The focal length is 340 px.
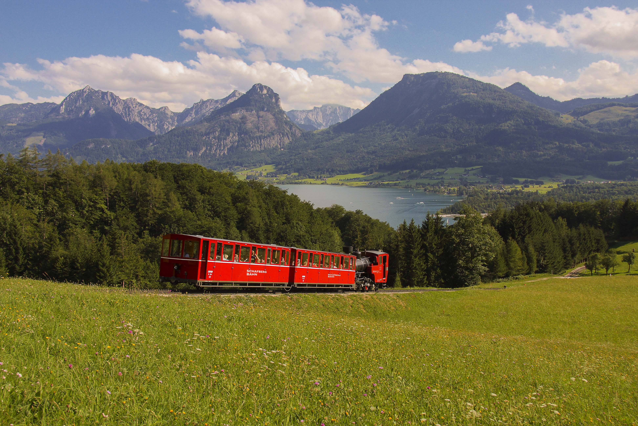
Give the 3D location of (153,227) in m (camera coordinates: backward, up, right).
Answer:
(-66.00, -2.78, -32.00)

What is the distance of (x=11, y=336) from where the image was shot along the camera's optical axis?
20.8 feet

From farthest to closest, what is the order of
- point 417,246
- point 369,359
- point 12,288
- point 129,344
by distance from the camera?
point 417,246
point 12,288
point 369,359
point 129,344

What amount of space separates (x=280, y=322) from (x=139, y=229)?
62.9 meters

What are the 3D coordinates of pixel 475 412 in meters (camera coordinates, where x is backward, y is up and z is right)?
(-6.33, -3.71, 2.91)

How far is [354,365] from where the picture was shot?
8398 millimetres

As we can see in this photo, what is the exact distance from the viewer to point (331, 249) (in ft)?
238

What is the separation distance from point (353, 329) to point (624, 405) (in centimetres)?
779

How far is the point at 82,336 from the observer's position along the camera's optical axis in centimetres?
707

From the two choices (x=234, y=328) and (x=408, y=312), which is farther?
(x=408, y=312)

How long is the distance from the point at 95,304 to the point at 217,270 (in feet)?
32.3

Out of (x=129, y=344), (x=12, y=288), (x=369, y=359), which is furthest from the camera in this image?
(x=12, y=288)

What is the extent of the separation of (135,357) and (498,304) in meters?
30.8

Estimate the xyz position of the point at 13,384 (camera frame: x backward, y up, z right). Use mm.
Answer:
(-4789, -2412, -4295)

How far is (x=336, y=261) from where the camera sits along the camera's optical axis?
28.2 meters

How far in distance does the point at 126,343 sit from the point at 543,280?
200ft

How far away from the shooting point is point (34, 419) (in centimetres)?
443

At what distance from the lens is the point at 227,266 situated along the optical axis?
20250 millimetres

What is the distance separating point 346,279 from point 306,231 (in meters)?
42.4

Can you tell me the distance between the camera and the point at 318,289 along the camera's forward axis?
92.4 ft

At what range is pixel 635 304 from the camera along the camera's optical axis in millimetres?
30859

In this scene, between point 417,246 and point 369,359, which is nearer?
point 369,359

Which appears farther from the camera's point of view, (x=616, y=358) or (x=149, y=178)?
(x=149, y=178)
